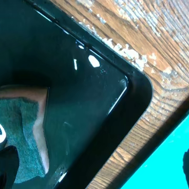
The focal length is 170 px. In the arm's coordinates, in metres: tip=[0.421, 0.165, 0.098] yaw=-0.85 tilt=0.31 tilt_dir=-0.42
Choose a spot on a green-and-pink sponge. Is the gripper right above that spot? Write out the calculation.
Green-and-pink sponge: pixel (22, 126)
Where the gripper would land: (75, 96)
Error right in the picture ≈ -0.052 m
Error up in the picture ≈ -0.015 m
Picture right, in the arm's axes = (cos(yaw), sin(yaw)) = (cos(-0.85), sin(-0.85)) = (0.660, -0.751)
Picture up, in the arm's axes = (-sin(yaw), cos(yaw)) = (0.751, 0.660)
Move = error right × picture right + error up × picture up = -0.052 × (0.660, -0.751) + (-0.015) × (0.751, 0.660) = (-0.046, 0.029) m
Target = tip + move = (0.421, 0.165) + (-0.046, 0.029) = (0.375, 0.194) m
Distance to move = √((-0.046)² + 0.029²) = 0.054 m
Lined up (within 0.02 m)? 0.054 ≥ 0.02, so no
